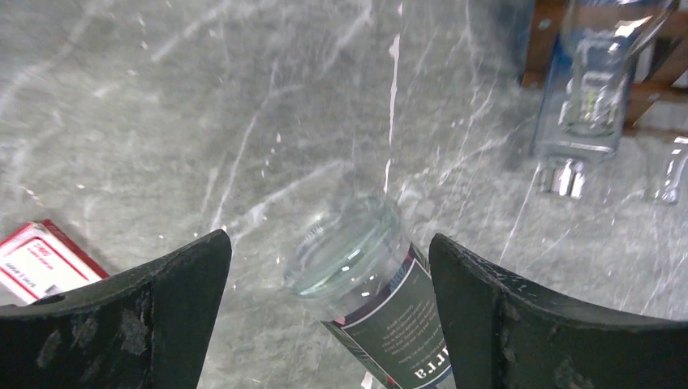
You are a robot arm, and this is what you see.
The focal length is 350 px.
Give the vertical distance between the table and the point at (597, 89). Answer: 104 mm
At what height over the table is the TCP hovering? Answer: 139 mm
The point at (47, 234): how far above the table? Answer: 15 mm
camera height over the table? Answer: 278 mm
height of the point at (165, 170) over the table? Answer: 0 mm
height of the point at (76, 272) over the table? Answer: 15 mm
